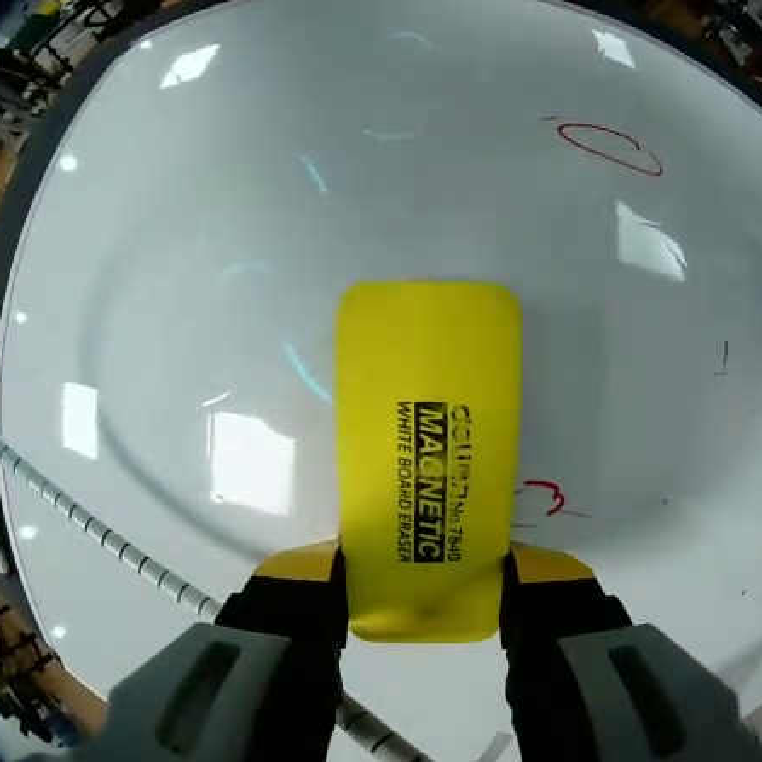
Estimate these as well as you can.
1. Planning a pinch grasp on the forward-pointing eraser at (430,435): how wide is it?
4.5 centimeters
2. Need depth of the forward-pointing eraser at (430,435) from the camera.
8.5 centimeters
